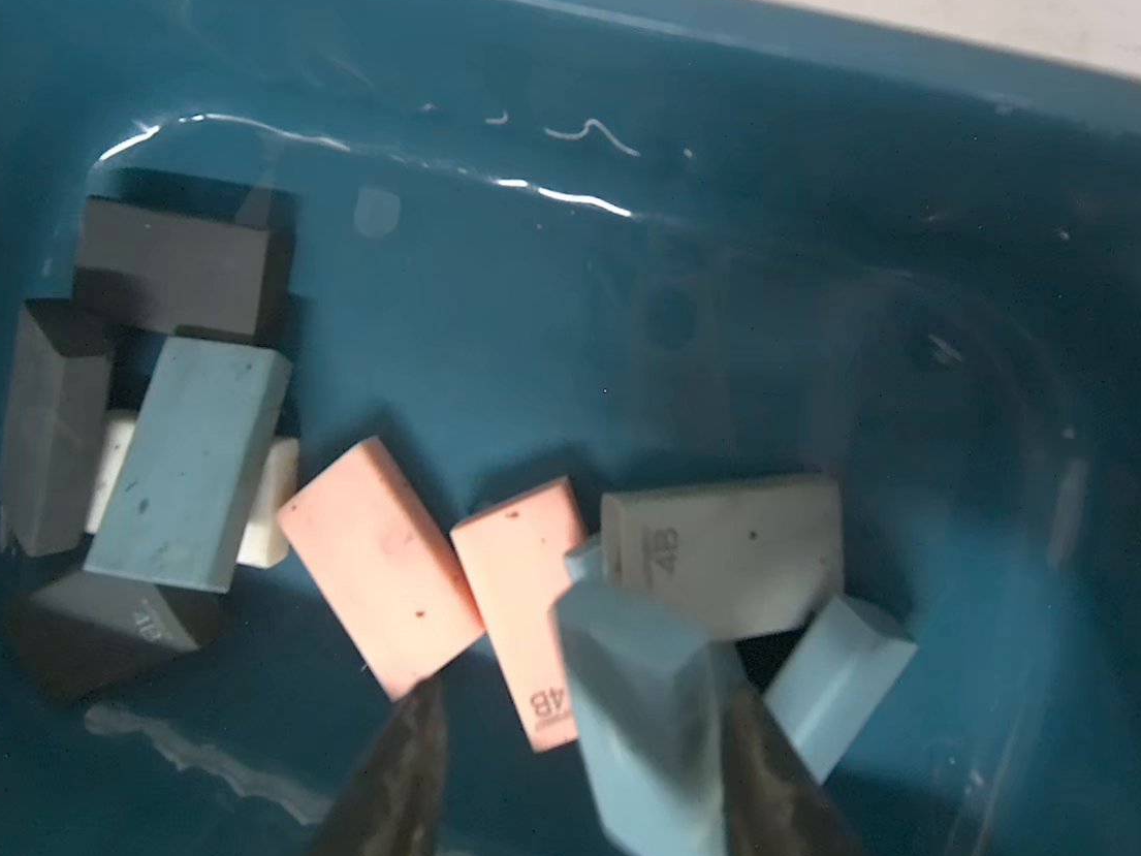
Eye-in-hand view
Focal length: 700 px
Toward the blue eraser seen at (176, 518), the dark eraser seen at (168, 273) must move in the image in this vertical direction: down.
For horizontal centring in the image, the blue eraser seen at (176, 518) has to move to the right.
